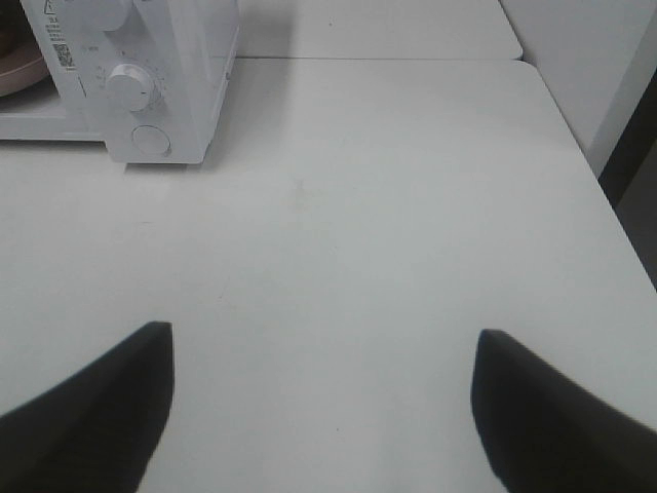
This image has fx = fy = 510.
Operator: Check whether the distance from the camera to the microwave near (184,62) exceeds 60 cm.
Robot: no
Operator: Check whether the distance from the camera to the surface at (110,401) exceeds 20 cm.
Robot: no
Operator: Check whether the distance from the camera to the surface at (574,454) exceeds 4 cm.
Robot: yes
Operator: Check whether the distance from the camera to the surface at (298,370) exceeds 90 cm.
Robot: no
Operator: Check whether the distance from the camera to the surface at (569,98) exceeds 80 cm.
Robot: no
